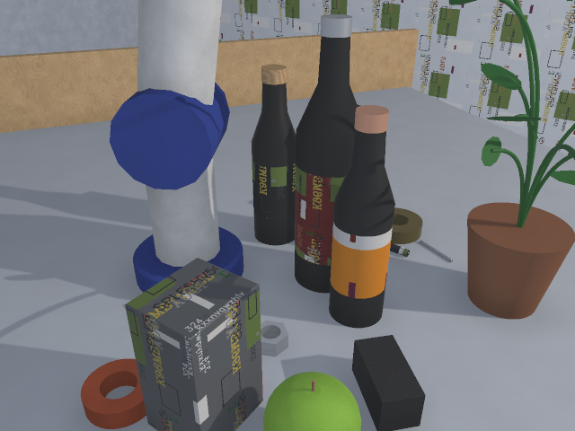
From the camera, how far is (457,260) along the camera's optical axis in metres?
0.657

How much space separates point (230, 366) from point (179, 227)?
20.8cm

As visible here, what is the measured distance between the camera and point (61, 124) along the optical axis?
110.8cm

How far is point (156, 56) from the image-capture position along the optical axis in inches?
18.55

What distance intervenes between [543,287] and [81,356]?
480 millimetres

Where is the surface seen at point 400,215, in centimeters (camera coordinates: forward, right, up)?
(72.7, 16.2, -0.1)

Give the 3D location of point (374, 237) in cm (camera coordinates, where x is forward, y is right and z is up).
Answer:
(49.0, 8.4, -2.1)

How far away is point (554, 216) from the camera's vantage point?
1.835ft

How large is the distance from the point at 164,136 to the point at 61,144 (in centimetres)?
62.3

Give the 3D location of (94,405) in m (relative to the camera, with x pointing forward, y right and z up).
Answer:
(0.434, -0.163, -0.161)

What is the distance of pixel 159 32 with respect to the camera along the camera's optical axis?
0.461 metres

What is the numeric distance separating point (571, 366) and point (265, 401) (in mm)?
302

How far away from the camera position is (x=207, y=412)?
1.267ft

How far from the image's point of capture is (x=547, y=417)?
1.455 feet

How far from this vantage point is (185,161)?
502 millimetres

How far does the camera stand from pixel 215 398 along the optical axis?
1.280ft

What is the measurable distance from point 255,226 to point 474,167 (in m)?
0.457

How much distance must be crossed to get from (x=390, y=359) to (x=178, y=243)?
0.860 ft

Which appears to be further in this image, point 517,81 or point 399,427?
point 517,81
